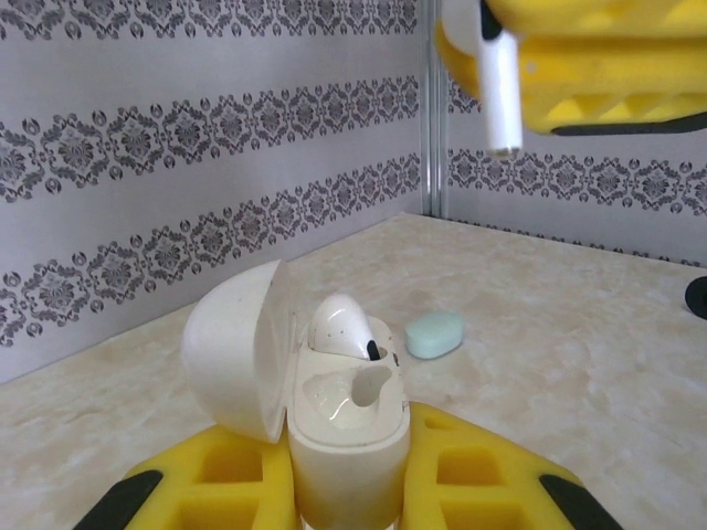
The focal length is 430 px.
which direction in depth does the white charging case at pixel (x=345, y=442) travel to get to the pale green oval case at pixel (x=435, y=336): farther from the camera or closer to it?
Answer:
Farther.
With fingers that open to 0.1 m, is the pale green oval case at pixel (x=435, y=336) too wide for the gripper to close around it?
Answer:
Nope.
